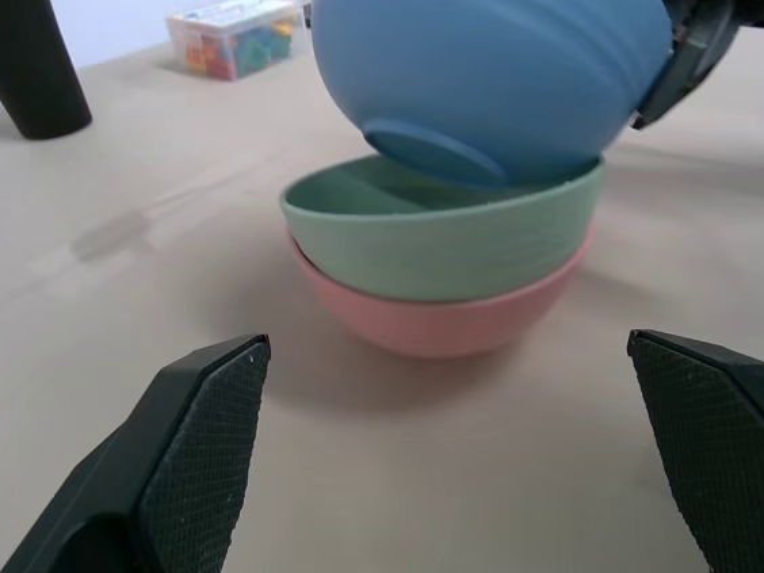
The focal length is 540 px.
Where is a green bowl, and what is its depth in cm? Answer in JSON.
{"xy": [396, 233], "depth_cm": 17.6}
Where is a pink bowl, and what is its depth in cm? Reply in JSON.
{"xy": [442, 329], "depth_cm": 20.4}
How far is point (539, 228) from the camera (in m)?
0.182
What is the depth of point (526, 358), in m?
0.250
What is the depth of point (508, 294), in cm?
19.6
